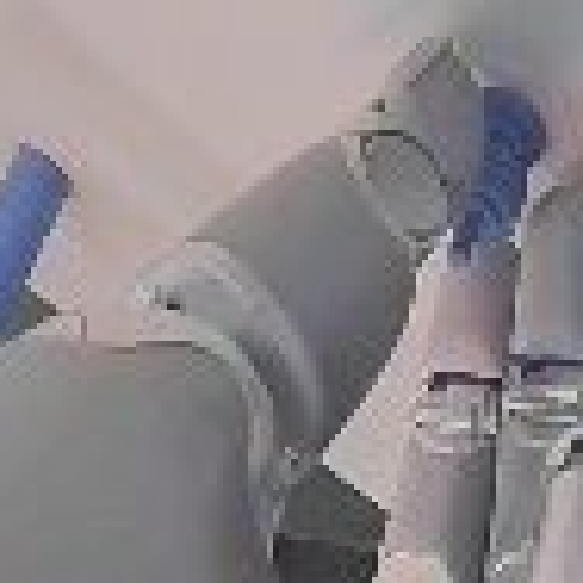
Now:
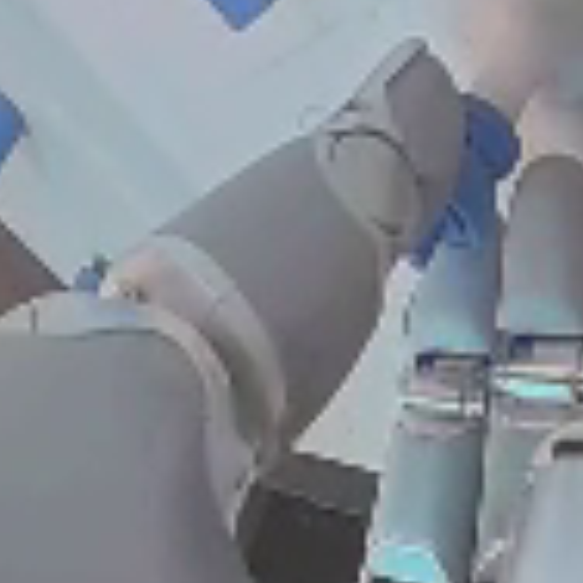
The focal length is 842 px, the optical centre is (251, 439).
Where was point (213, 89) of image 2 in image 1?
[319, 75]
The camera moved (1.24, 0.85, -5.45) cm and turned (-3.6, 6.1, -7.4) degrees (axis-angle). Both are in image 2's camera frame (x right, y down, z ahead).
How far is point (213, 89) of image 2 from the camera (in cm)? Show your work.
In image 1: (319, 75)
Lens distortion: too large to triangulate
Estimated depth ~ 18.5 cm
